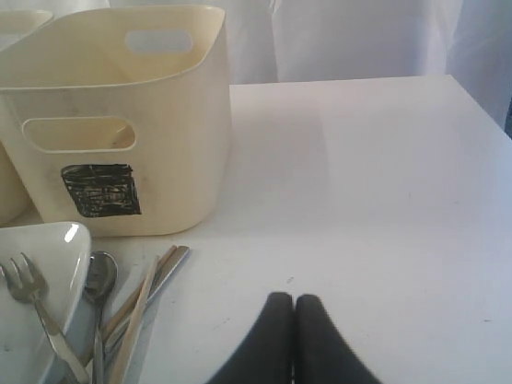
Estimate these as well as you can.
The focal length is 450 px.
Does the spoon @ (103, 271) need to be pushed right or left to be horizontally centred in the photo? right
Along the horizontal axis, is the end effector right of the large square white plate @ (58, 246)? yes
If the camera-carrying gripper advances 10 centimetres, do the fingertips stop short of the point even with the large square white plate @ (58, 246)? yes
